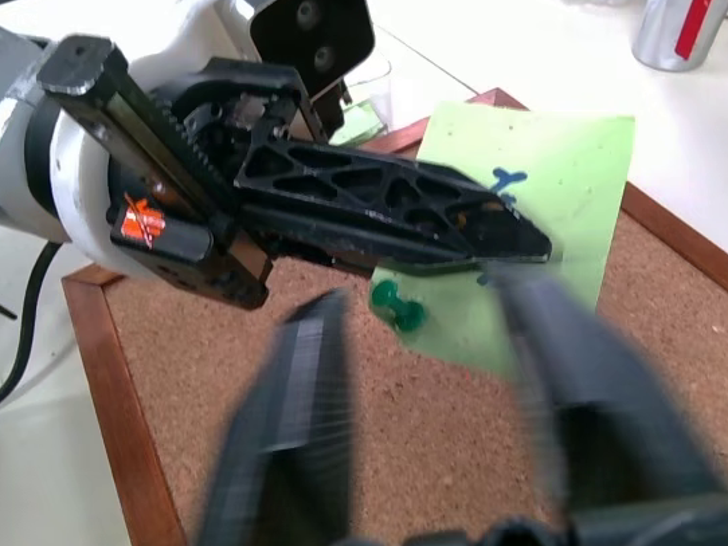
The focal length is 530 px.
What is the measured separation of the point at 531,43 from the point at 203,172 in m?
0.34

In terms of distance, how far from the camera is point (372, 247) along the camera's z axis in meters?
0.13

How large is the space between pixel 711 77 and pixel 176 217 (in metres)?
0.37

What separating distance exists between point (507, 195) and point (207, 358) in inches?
6.16

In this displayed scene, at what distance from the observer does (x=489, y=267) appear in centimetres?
12.9

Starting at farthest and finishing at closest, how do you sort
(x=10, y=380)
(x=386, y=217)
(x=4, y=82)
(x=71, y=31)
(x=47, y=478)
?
(x=71, y=31), (x=10, y=380), (x=47, y=478), (x=4, y=82), (x=386, y=217)

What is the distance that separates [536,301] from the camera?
0.268ft

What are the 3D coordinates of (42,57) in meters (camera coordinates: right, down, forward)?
(-0.095, -0.064, 0.157)

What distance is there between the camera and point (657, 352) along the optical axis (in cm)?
23.0

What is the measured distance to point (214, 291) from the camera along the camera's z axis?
0.14 meters

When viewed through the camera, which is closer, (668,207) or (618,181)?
(618,181)

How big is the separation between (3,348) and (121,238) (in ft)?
0.56

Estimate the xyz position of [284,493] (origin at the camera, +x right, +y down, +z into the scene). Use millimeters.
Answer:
(-10, 27, 65)

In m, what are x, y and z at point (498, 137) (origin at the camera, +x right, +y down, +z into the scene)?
(0.038, -0.038, 0.148)

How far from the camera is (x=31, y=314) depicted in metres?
0.25

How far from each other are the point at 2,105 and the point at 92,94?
0.228 feet

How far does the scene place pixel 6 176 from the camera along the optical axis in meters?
0.14

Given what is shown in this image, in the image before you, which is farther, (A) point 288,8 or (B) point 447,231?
(A) point 288,8

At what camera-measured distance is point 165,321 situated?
254mm

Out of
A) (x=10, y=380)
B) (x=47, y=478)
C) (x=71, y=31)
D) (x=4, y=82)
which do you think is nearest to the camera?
(x=4, y=82)

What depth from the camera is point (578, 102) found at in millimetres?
335

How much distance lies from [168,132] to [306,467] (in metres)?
0.08

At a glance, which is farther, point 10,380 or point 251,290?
point 10,380
